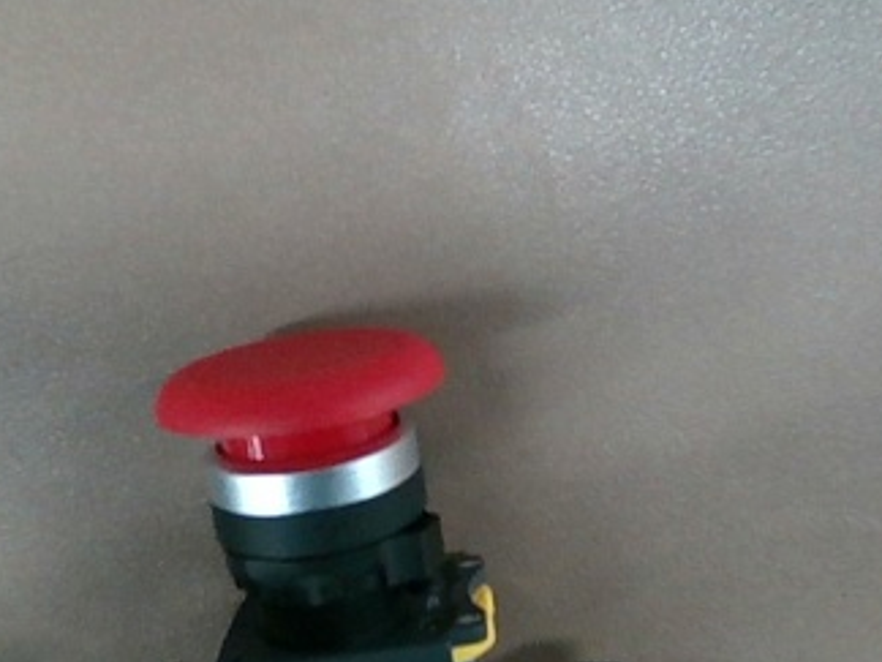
What's the end-to-end length of the red button near x=289, y=399? No need to be exact.
Answer: The maximum extent of the red button near x=289, y=399 is roughly 4 centimetres.
Depth to the red button near x=289, y=399, please. No need to be exact.
Answer: The camera is separated from the red button near x=289, y=399 by 13 centimetres.
